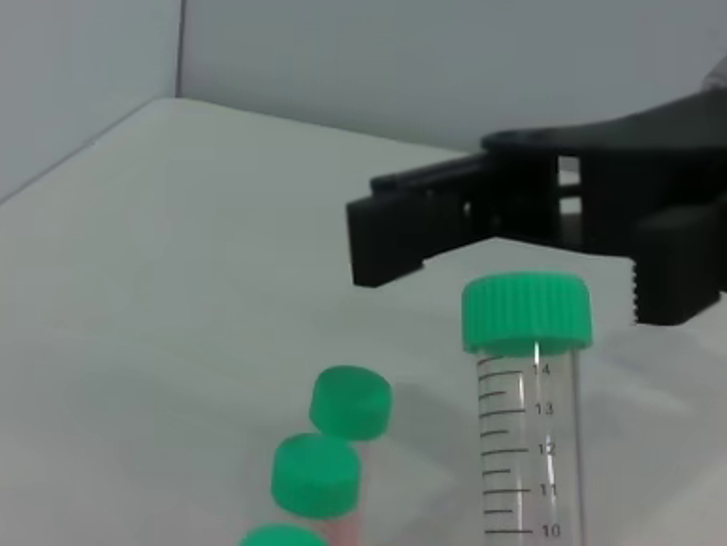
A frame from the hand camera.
Query: How far back from the lens is pixel 153,456?
Result: Estimated at 45.2 centimeters.
Query: How far back from the lens is pixel 234,85?
Result: Estimated at 84.1 centimeters.
Query: How far back from the lens is pixel 677,55?
Result: Estimated at 77.8 centimeters.
Query: How far back from the lens is pixel 4,420?
Result: Estimated at 45.6 centimeters.
Query: How far back from the lens is pixel 695,522?
Result: Estimated at 47.4 centimeters.
Query: How far back from the lens is pixel 287,232?
Result: Estimated at 66.2 centimeters.
Query: Pixel 677,55 and pixel 234,85: distance?
Result: Best guess: 30.4 centimeters.
Query: Checking: how far is pixel 695,522 from pixel 4,420?
Result: Looks like 28.1 centimeters.
